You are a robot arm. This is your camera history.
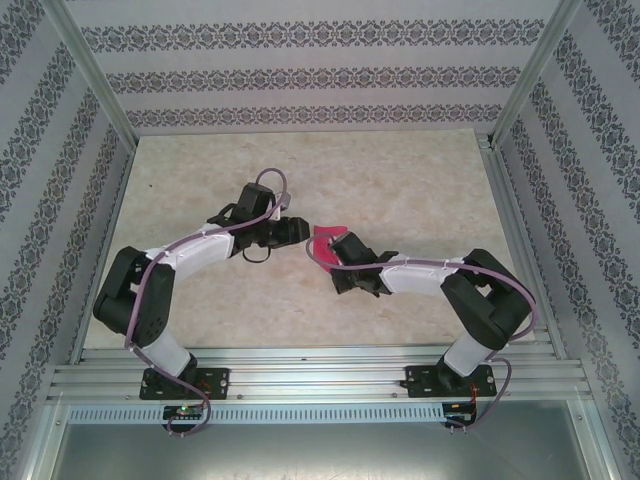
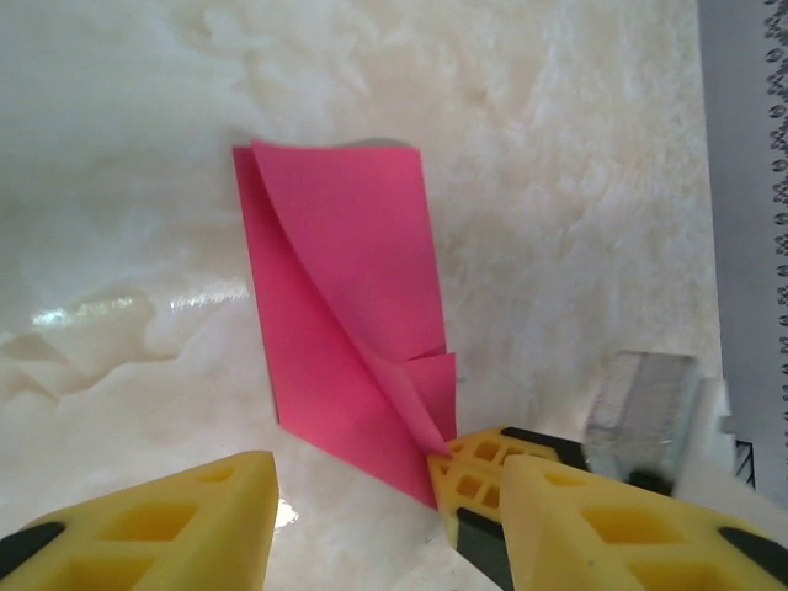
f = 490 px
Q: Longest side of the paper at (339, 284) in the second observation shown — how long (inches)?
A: That's around 5.7 in.
